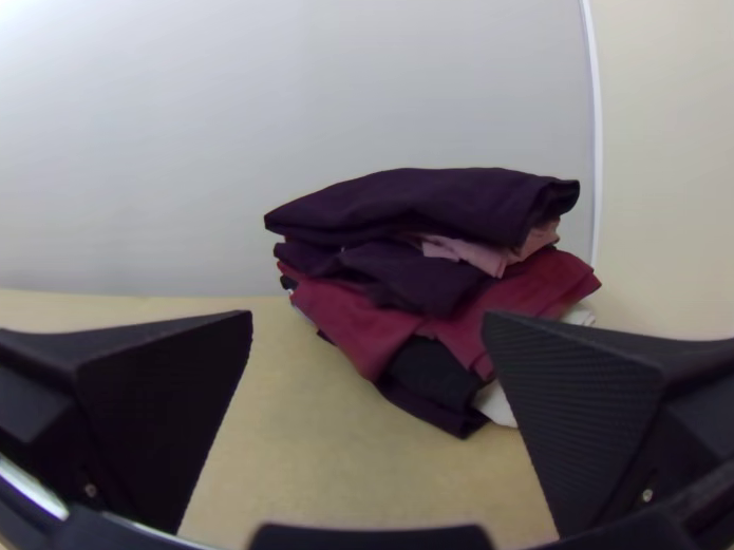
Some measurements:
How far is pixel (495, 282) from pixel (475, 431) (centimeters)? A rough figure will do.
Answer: 12
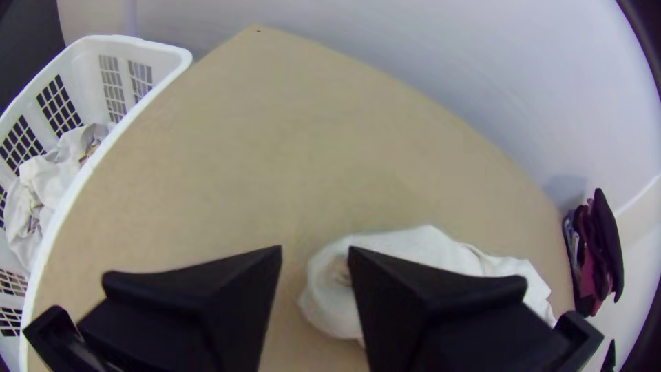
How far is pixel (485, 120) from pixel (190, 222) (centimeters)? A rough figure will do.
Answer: 56
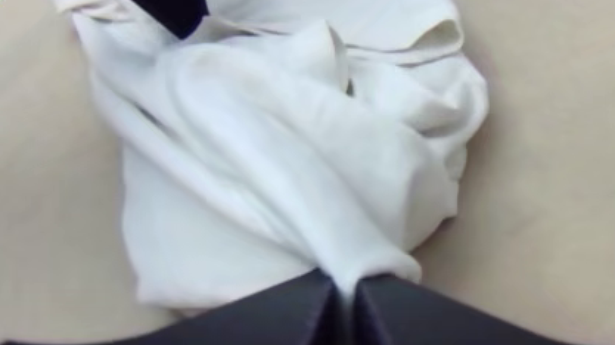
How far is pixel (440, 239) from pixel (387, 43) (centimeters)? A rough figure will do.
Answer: 10
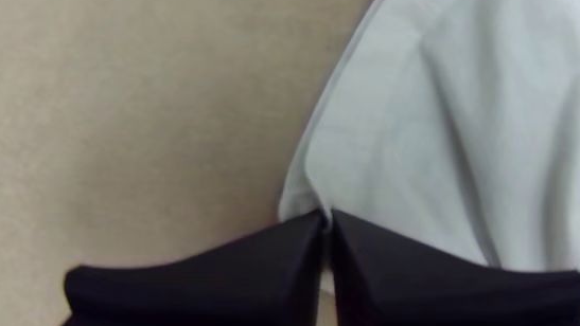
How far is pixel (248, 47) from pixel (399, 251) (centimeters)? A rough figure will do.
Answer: 9
